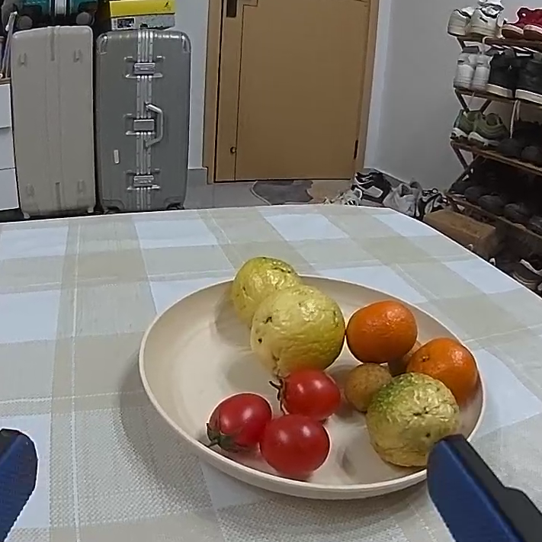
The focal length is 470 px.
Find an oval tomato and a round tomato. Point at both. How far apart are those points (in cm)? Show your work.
Oval tomato: pixel (308, 392), depth ≈ 27.6 cm
Round tomato: pixel (295, 444), depth ≈ 23.9 cm
Difference in the image plane ≈ 2.4 cm
Depth difference = 27.6 - 23.9 = 3.7 cm
Distance = √(difference in the image plane² + depth difference²) = √(2.4² + 3.7²) = 4.4 cm
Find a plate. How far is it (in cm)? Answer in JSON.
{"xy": [197, 358], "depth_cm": 34.3}
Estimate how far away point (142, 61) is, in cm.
170.6
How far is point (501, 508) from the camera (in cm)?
7.3
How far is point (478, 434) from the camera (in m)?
0.282
